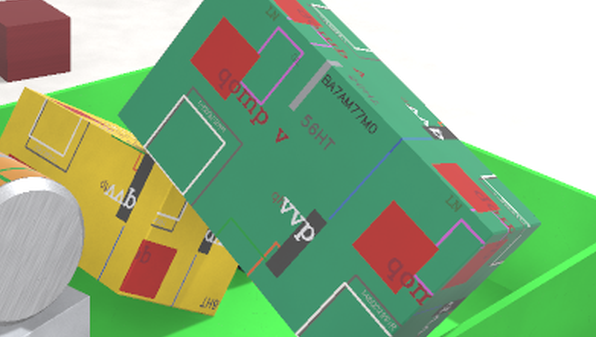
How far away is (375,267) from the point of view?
0.428m

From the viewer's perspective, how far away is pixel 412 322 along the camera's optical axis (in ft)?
1.417

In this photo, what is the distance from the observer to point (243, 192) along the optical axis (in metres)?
0.458

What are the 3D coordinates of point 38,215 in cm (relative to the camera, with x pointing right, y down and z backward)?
(-10.7, 2.0, -43.0)

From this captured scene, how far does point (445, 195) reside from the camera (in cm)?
41.3

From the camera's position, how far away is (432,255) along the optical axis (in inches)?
16.39

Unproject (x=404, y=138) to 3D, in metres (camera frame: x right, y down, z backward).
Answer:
(0.042, -0.012, -0.424)

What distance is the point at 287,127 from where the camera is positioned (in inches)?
17.57

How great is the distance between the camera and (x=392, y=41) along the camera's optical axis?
0.987m

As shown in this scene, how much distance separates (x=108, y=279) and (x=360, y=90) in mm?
155

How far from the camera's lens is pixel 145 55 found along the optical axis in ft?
2.948

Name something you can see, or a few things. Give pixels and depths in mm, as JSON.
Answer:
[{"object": "box", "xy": [322, 173], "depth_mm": 439}, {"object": "block", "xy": [23, 38], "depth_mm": 810}]
